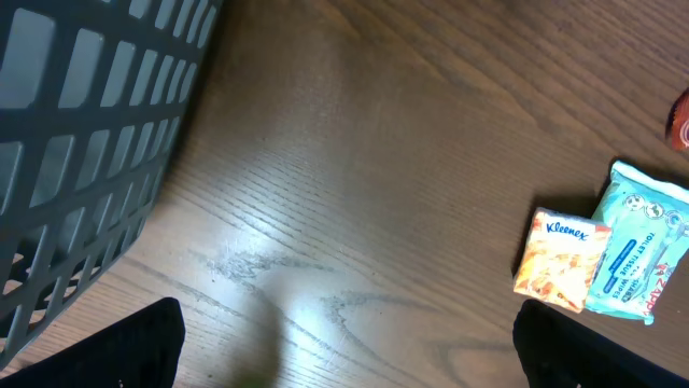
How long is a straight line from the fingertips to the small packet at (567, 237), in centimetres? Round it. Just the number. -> 26
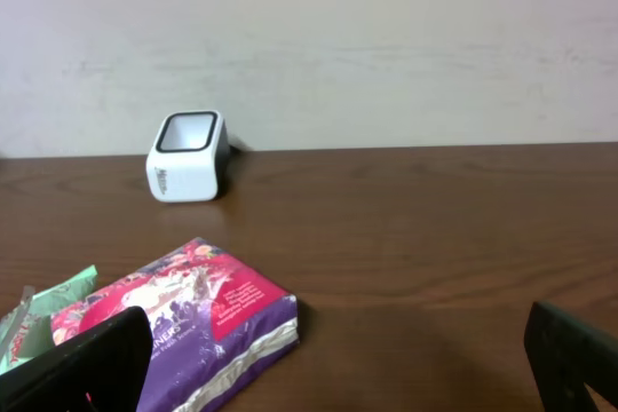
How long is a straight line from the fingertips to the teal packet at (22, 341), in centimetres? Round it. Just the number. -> 27
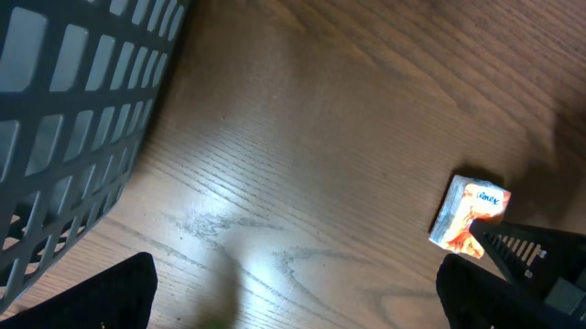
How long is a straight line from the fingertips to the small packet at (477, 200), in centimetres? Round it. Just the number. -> 26
